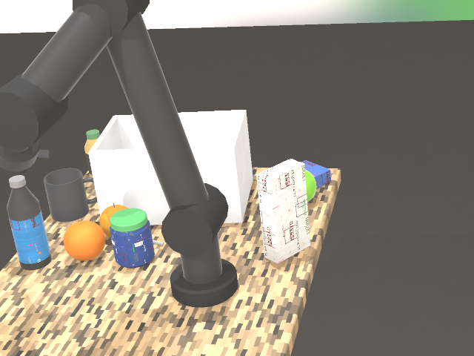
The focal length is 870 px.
What is the distance between the camera and the bottle located at 27,226? 165 cm.
In this image, which is closer: the box located at 284,210 or pixel 387,107? The box located at 284,210.
In this image, is the mug located at 67,194 over 400 cm away from the camera? Return a boolean. False
Relative to the camera, is pixel 77,195 nearer than pixel 346,159? Return a boolean. True
Is pixel 35,172 nearer the camera than the jar located at 131,238, or is it the reverse? The jar located at 131,238.
I'd like to know which is nearer the camera: pixel 292,355 or pixel 298,220. Pixel 298,220.
At what distance from the camera does pixel 423,283 appear? 318 cm.
